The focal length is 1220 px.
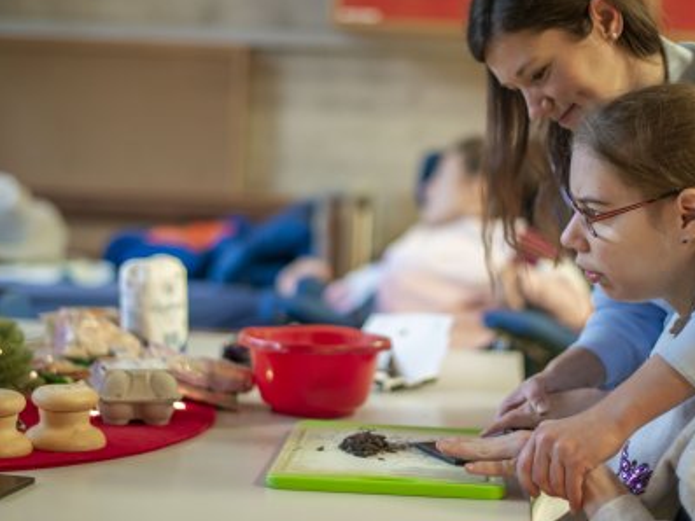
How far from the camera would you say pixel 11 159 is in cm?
450

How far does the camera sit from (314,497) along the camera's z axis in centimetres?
113

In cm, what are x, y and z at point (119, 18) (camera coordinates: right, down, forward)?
(-83, -89, 447)

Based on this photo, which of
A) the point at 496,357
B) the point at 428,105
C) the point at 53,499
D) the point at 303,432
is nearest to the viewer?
the point at 53,499

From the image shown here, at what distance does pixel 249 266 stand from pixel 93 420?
243 centimetres

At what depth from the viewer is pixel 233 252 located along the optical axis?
382 centimetres

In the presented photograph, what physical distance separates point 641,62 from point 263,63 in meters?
3.03

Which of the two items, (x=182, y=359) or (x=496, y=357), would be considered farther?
(x=496, y=357)

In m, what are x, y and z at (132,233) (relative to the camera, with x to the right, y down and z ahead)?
(-0.71, -0.09, 4.05)

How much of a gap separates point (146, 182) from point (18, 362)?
10.3 feet

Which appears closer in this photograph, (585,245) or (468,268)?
(585,245)

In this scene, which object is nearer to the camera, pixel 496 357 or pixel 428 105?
pixel 496 357

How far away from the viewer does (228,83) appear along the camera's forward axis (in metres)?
4.37

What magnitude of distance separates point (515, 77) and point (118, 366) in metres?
0.61

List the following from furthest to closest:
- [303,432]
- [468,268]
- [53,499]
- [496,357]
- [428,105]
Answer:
1. [428,105]
2. [468,268]
3. [496,357]
4. [303,432]
5. [53,499]

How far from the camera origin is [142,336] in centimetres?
171

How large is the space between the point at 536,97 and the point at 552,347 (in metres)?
0.93

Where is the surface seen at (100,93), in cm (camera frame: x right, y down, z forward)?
(-89, -61, 444)

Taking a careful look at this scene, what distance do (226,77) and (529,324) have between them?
2262 millimetres

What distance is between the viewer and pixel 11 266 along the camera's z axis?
3490mm

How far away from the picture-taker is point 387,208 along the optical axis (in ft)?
14.6

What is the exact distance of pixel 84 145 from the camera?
447cm

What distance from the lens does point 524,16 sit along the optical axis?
4.96 feet
